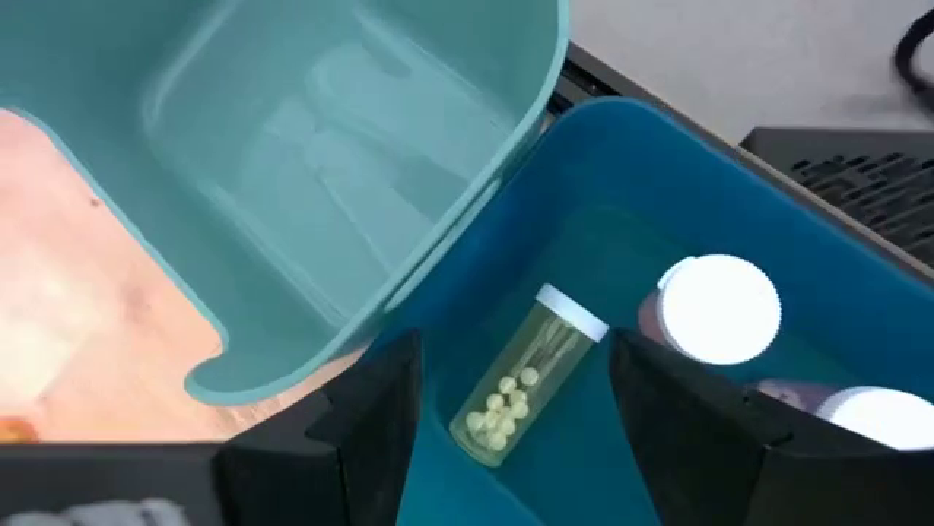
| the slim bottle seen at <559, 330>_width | 2.3 centimeters. |
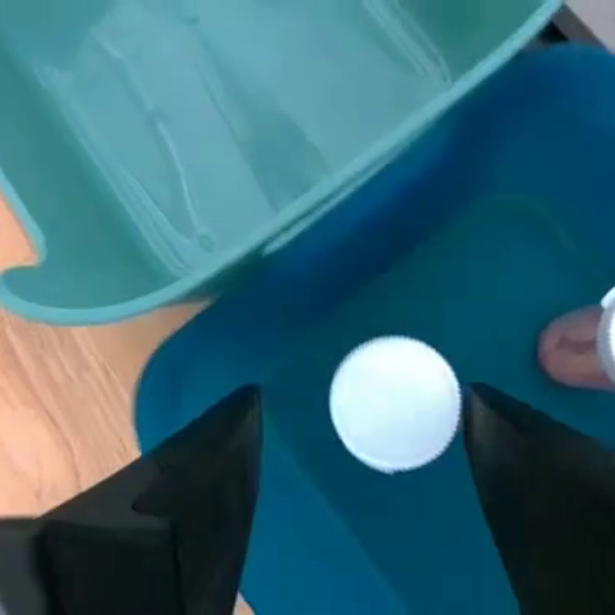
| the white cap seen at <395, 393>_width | 2.4 centimeters. |
